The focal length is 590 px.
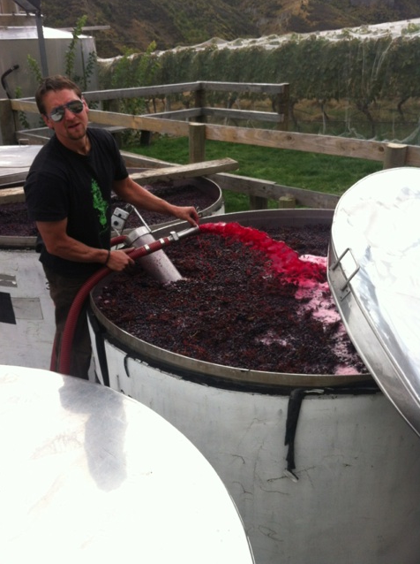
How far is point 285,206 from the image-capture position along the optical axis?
17.8 ft

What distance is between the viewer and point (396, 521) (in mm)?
2628

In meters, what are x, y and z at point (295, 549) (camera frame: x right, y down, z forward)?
(0.38, 1.18, 2.60)

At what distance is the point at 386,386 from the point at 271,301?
1.04 meters

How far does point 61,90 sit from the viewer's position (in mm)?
2952

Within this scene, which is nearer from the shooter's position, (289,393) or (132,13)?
(289,393)

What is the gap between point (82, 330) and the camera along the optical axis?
359 centimetres

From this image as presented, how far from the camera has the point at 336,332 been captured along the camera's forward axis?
2588 millimetres

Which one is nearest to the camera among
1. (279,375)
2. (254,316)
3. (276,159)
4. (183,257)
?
(279,375)

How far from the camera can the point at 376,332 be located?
192 cm

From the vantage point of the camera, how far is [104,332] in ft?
8.91

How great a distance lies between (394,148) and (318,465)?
8.38 ft

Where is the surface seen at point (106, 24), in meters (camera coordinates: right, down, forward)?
(-6.88, -17.08, 39.14)

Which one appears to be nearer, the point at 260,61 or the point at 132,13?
the point at 260,61

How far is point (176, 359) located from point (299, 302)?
0.78m

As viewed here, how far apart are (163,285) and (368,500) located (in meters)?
1.42

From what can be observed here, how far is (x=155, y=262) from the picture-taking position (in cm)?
311

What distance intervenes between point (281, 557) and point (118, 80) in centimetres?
1513

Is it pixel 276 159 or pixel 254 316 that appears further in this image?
pixel 276 159

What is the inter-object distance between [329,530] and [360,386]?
0.75 meters

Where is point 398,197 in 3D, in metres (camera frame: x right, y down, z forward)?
(0.88, -0.39, 2.76)

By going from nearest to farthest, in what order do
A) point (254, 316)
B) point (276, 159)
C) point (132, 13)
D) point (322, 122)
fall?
1. point (254, 316)
2. point (276, 159)
3. point (322, 122)
4. point (132, 13)

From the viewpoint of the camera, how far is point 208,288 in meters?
3.04
